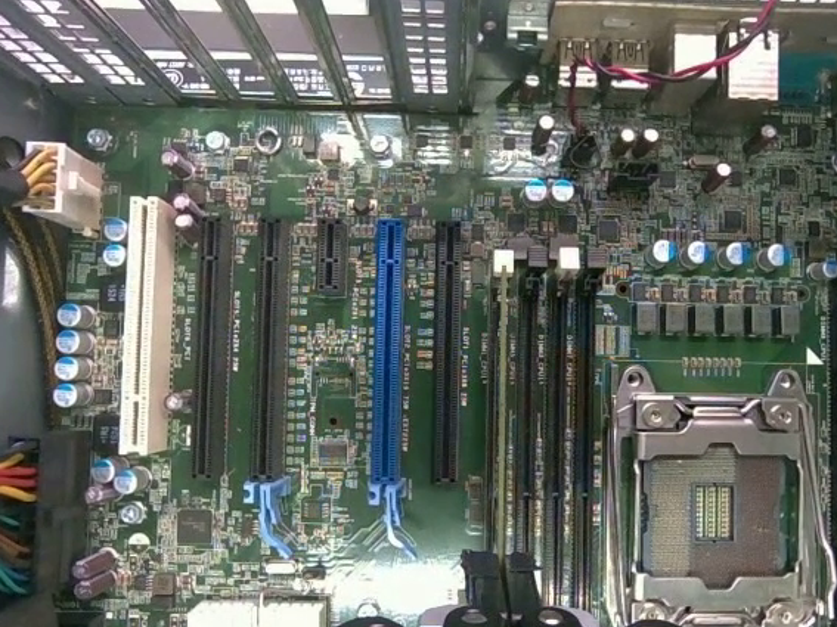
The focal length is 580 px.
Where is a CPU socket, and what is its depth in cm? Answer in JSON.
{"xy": [712, 511], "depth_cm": 20.5}
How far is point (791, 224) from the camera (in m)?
0.214
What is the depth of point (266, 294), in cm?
20.6
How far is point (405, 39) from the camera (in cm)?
16.6
